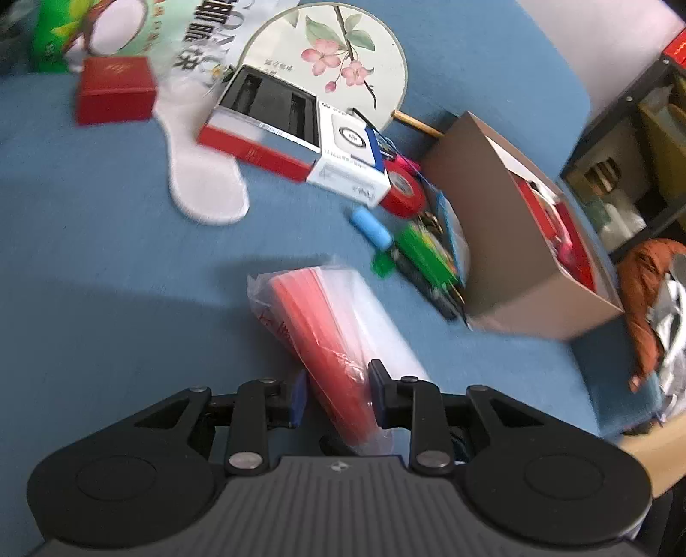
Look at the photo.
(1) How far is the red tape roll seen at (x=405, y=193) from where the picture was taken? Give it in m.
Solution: 0.327 m
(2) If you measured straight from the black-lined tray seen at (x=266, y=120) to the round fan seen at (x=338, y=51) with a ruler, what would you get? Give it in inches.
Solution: 6.1 in
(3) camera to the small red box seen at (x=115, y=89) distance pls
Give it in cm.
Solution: 16.1 cm
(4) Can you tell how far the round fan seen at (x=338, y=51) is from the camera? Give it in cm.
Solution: 28.4 cm
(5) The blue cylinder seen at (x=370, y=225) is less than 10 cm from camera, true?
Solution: No
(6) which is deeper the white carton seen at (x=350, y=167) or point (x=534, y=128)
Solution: Point (x=534, y=128)
